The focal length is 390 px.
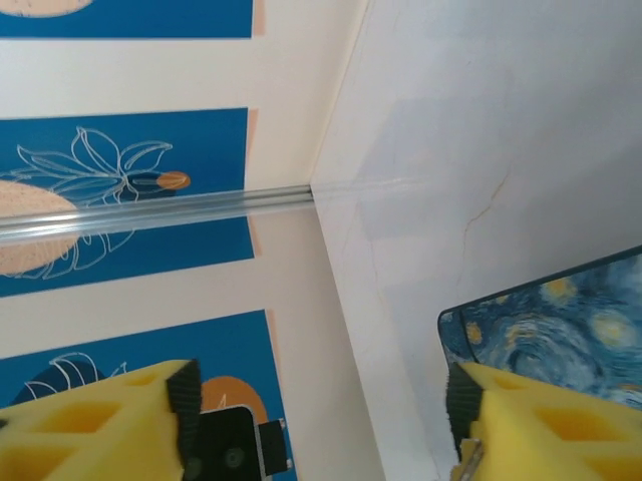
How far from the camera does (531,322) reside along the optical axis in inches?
7.07

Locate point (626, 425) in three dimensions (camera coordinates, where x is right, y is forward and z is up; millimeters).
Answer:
(50, 63, -30)

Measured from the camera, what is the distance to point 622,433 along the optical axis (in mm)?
61

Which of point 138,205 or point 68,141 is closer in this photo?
point 68,141

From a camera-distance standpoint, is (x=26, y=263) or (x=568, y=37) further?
(x=26, y=263)

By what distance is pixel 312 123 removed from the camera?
685 mm

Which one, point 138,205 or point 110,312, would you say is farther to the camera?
point 138,205

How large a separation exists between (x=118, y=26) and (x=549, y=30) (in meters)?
0.438

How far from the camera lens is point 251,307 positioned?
765 millimetres

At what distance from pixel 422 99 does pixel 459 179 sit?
0.093 meters

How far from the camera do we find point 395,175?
44.8cm

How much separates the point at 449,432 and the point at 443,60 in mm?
365

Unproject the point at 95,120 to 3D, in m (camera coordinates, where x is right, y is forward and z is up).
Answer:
(-0.319, 0.559, 0.170)

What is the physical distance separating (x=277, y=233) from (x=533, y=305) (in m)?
0.689

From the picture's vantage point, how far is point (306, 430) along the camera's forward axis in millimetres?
691

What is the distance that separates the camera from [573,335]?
15.9 cm

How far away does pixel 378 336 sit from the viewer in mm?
562

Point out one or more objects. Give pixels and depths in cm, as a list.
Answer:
- night-sky box (562,321): 16.2 cm
